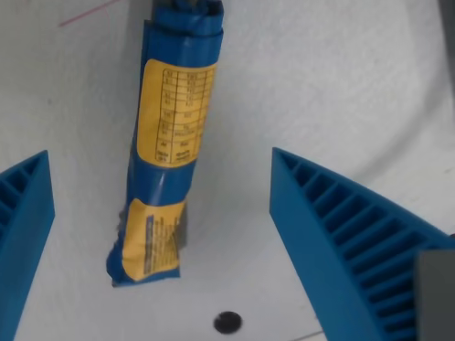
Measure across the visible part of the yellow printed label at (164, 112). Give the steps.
Real size ≈ 3.1 cm
Opposite edges: (139, 109), (205, 118)
Size in the image = √((205 − 139)² + (118 − 109)²) = 67 px
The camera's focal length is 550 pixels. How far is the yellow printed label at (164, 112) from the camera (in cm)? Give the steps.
Distance from the camera = focal length × real size / size in the image = 550 × 3.1 / 67 = 25.4 cm
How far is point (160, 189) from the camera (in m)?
0.262
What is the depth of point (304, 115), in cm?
28.5
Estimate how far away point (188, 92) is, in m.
0.239
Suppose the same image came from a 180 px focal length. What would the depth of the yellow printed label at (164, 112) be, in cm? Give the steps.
Distance from the camera = focal length × real size / size in the image = 180 × 3.1 / 67 = 8.3 cm
